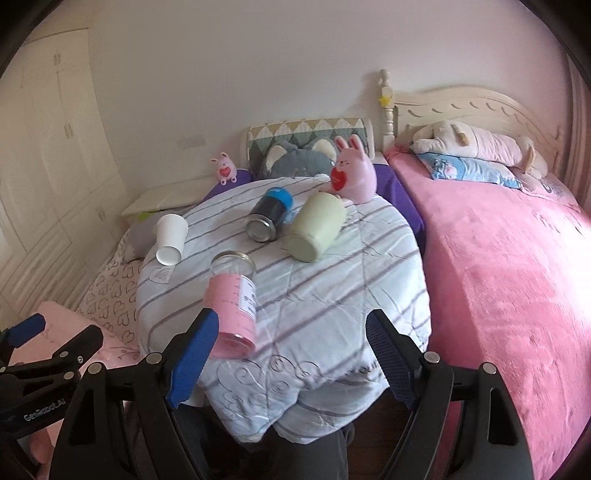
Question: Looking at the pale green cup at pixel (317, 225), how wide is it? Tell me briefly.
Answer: Around 69 mm, I'd say.

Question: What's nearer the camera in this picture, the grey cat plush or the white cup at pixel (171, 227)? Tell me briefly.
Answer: The white cup sits closer.

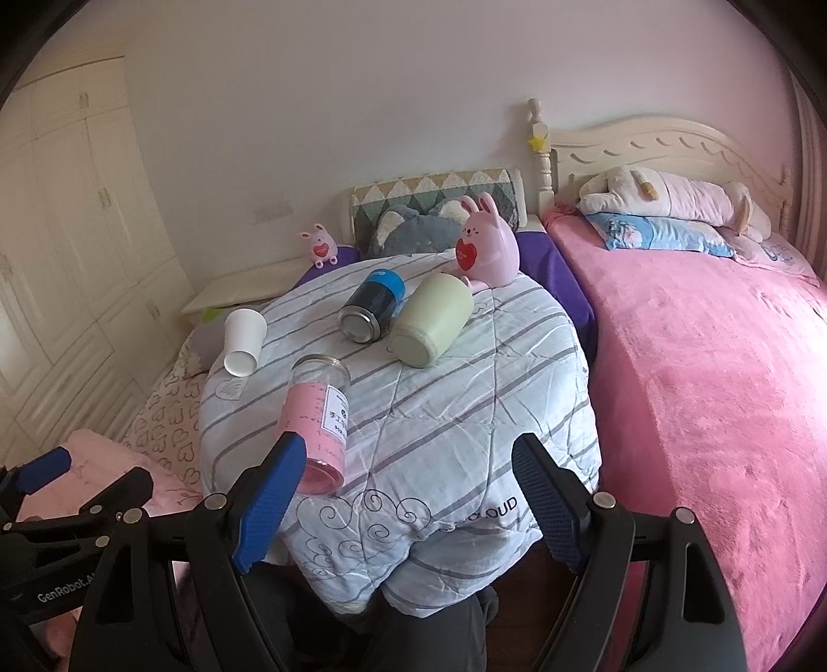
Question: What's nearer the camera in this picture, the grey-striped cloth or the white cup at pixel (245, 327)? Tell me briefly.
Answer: The grey-striped cloth sits closer.

